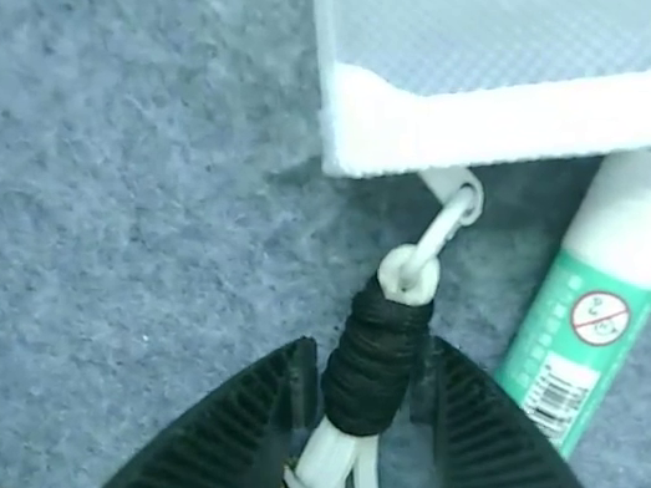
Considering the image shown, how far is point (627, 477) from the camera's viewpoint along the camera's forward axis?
12.2cm

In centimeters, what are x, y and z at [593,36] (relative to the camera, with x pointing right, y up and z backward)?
(5.0, 3.9, -10.4)

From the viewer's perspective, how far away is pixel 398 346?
0.112 m

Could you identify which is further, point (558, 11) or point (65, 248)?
point (65, 248)

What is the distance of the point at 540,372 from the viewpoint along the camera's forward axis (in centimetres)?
10.3

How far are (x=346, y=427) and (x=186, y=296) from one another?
0.048m

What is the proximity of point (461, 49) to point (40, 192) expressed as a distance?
98 mm

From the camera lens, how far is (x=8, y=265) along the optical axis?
0.456 feet

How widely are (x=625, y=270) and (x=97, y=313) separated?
0.377 ft

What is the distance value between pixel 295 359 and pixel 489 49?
74 millimetres

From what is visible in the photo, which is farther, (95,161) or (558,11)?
(95,161)

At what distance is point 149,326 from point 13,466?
59mm

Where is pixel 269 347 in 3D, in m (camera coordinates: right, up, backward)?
(-0.013, -0.024, -0.131)

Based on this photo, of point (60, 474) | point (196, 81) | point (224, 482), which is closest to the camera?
point (224, 482)

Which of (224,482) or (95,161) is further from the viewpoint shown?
(95,161)

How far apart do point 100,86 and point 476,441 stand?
4.12 inches

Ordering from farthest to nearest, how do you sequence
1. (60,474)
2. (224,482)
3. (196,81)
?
1. (60,474)
2. (196,81)
3. (224,482)

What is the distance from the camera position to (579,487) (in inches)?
3.22

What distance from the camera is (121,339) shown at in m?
0.138

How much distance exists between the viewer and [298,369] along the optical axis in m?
0.118

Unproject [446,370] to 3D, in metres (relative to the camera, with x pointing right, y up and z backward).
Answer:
(0.024, -0.025, -0.109)

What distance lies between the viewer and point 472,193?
112 millimetres

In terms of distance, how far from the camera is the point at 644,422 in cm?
11.8
